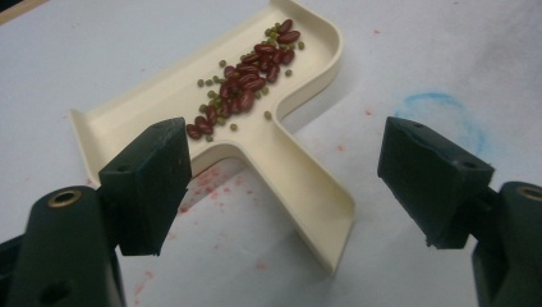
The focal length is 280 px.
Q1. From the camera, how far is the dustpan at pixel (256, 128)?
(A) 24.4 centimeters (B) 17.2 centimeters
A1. (B)

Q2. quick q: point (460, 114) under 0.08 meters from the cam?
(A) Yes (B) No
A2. (B)

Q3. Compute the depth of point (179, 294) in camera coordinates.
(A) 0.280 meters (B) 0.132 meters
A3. (B)

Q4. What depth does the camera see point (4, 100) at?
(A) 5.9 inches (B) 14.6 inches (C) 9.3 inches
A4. (C)

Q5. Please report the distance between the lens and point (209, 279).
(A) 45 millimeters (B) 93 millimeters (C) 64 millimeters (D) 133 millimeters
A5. (D)

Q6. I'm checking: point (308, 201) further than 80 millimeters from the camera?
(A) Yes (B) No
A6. (A)

